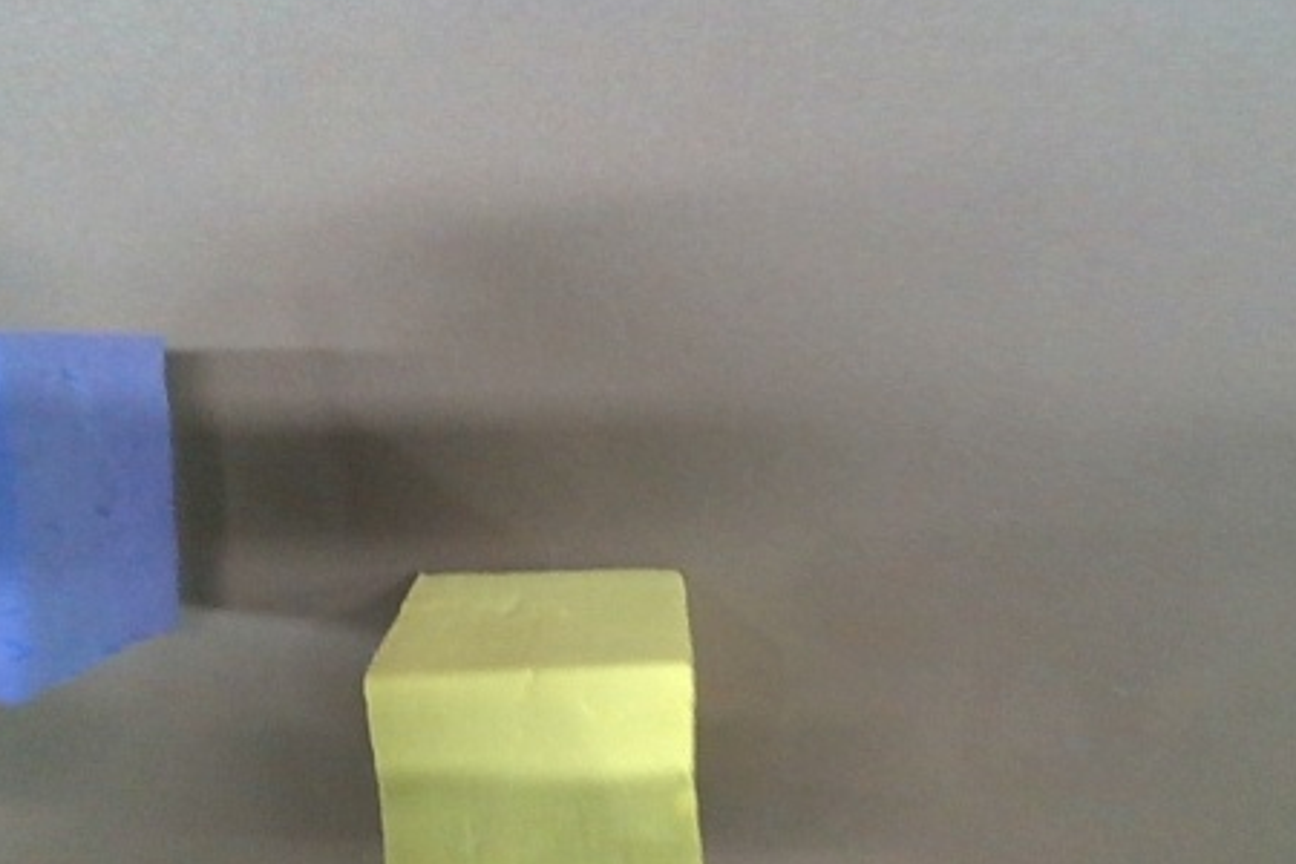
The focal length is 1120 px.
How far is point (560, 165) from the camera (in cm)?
24.2
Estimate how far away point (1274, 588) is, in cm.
25.0
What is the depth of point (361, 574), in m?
0.279
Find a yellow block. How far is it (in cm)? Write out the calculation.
Pixel: (531, 695)
Endpoints: (378, 763), (692, 747)
Apparent span = √((692 - 378)² + (763 - 747)²) = 314 px
Physical span ≈ 5.4 cm
Depth = focal length × physical span / apparent span = 1120 × 5.4 / 314 = 19.3 cm
